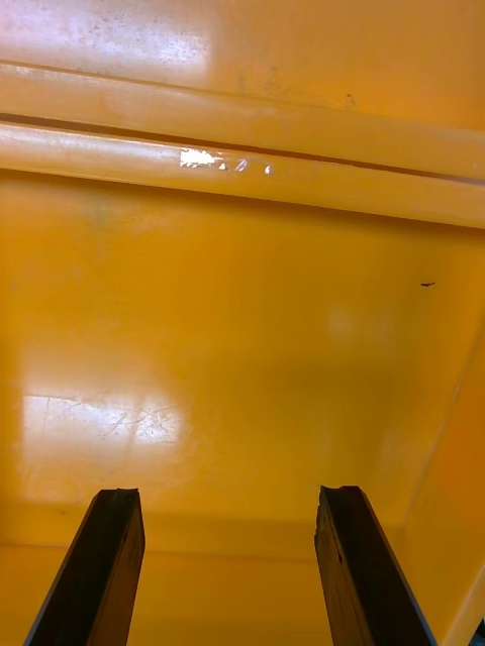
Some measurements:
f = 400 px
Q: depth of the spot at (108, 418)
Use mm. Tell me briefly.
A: I'd estimate 249 mm.
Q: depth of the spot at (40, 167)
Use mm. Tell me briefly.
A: I'd estimate 136 mm.
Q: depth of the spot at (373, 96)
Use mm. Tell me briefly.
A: I'd estimate 185 mm.
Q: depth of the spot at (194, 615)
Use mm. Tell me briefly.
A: I'd estimate 265 mm.
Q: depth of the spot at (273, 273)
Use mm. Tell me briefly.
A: I'd estimate 217 mm.
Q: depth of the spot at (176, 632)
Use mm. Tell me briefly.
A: I'd estimate 256 mm.
